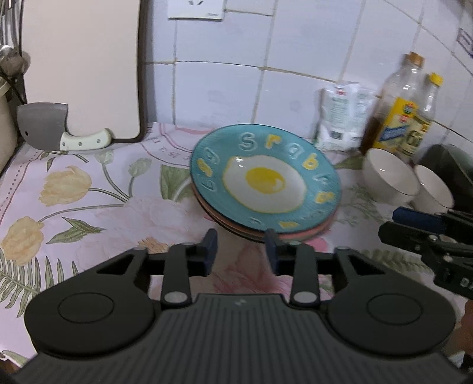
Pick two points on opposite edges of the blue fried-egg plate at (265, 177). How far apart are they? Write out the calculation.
Real size ≈ 19.2 cm
Edge pixels: (191, 156), (339, 201)
Apparent size = √((339 - 191)² + (201 - 156)²) = 155 px
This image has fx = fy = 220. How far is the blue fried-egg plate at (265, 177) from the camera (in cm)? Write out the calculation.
Depth = focal length · real size / apparent size = 220 · 19.2 / 155 = 27.3 cm
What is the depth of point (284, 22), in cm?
27.9
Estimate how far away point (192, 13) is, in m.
0.26
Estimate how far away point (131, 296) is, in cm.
5.6
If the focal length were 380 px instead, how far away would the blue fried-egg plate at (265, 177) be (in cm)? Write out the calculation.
Depth = focal length · real size / apparent size = 380 · 19.2 / 155 = 47.1 cm
